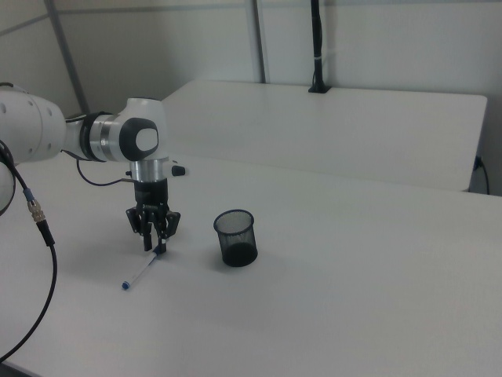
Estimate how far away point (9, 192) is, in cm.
61.5
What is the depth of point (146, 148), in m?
0.976
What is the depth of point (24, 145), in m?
0.708
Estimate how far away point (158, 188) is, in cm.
106.9
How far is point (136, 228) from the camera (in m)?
1.128
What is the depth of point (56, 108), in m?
0.765
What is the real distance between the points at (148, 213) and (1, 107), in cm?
47.7
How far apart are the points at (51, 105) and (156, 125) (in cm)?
29.2
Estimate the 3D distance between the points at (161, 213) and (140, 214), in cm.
6.1
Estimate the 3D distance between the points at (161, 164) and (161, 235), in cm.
16.8
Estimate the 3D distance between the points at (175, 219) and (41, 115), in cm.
42.8
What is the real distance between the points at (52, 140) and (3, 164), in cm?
14.2
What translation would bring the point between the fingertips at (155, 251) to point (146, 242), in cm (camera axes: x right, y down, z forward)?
-2.1, -2.3, -0.6
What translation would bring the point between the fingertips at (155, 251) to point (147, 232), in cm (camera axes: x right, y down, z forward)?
-1.8, -4.5, -0.1
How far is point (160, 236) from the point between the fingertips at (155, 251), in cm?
5.4
